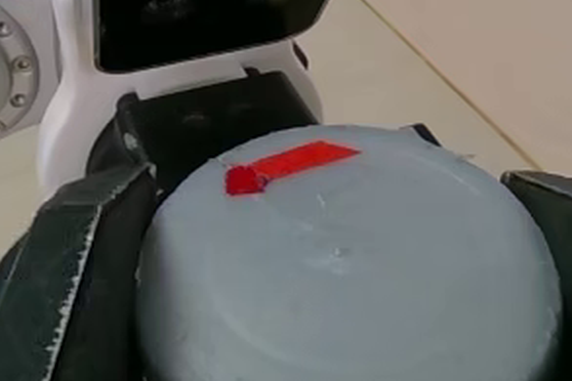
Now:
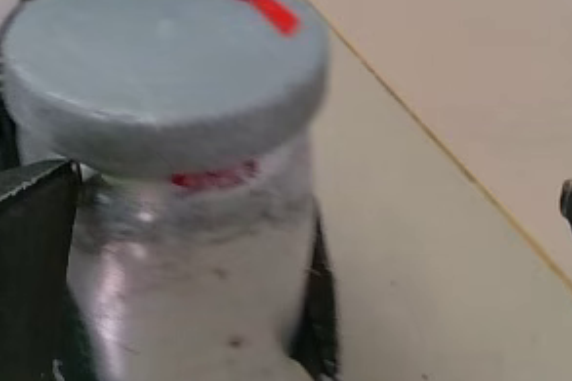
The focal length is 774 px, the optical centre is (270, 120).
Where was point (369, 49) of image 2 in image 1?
[433, 48]
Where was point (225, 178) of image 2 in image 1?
moved
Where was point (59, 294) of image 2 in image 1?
on the gripper
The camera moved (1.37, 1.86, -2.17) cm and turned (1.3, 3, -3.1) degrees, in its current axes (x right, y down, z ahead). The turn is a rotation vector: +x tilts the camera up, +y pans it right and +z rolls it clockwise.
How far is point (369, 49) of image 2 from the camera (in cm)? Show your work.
Same point in image 1: (433, 48)
Lens distortion: small
With the camera's turn undone = (433, 48) rotated by (-1.3, -3, 3.1) degrees = (394, 74)
Shift in x = 394 - 369 = 25 px
Pixels from centre = 394 - 270 = 124 px
Depth = (focal length * move right - pixels from centre * move ahead) / shift = (774 * 1.37 - 124 * (-2.17)) / 25 = (1060.38 - (-269.08)) / 25 = 1329.46 / 25 = 53.2 cm
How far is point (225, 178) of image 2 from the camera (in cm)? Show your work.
Same point in image 1: it moved, so can't triangulate
Depth by eye ~ 10.9 cm
